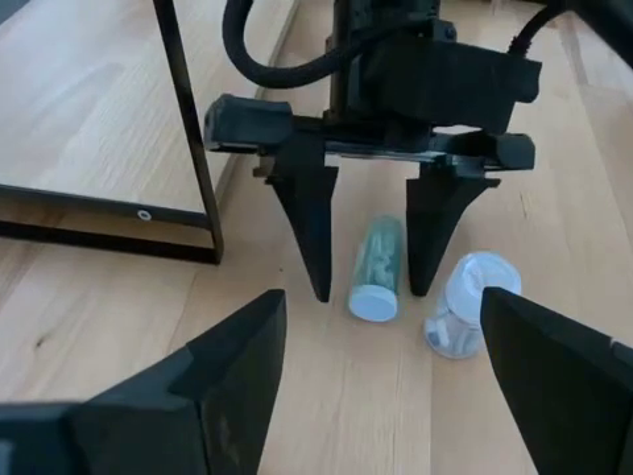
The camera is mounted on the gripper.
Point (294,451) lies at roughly 203 millimeters from the camera.
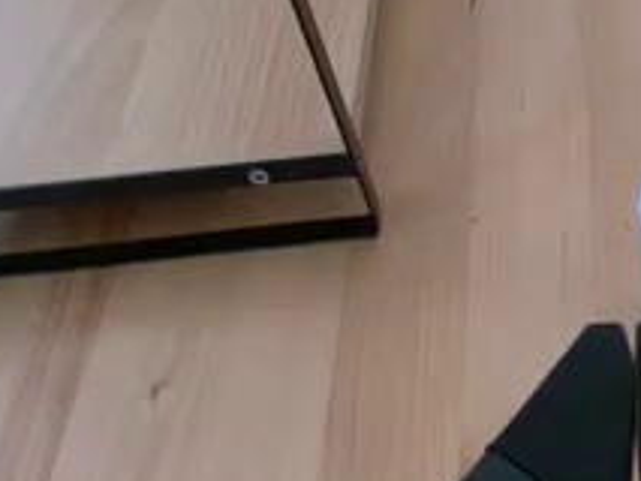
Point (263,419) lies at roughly 353 millimeters from the camera.
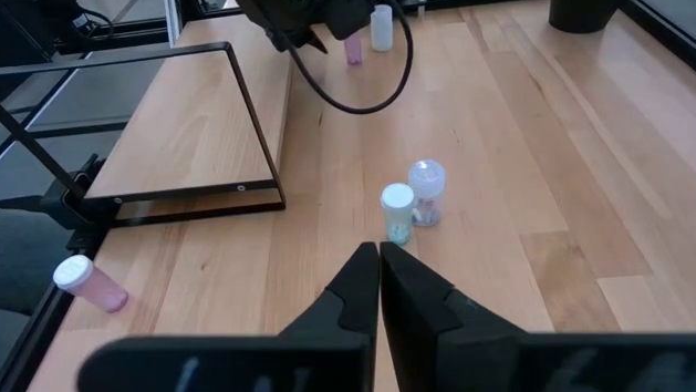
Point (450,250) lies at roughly 328 millimeters from the camera.
